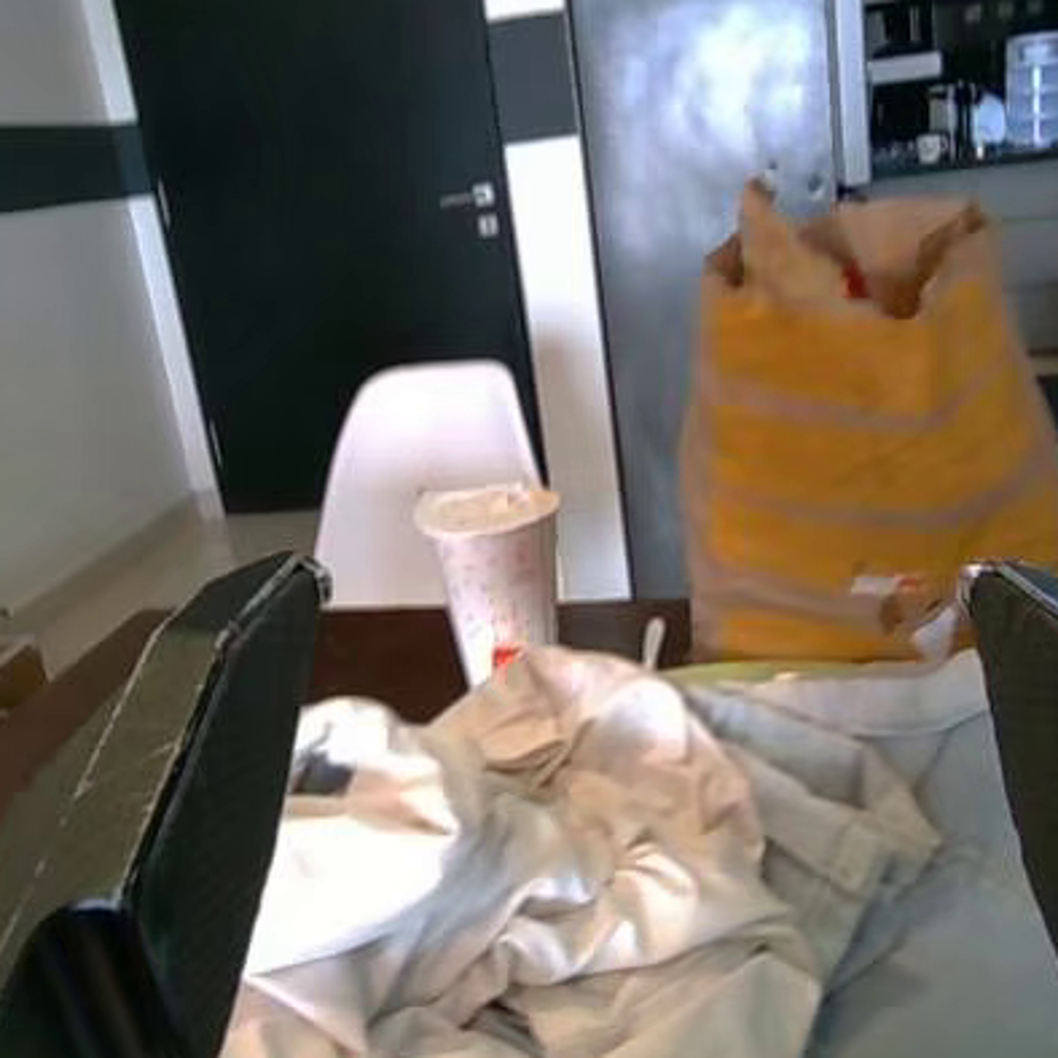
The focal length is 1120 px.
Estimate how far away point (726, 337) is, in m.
0.454
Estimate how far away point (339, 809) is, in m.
0.290
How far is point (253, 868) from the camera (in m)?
0.086
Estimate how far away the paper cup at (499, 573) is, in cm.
64.8
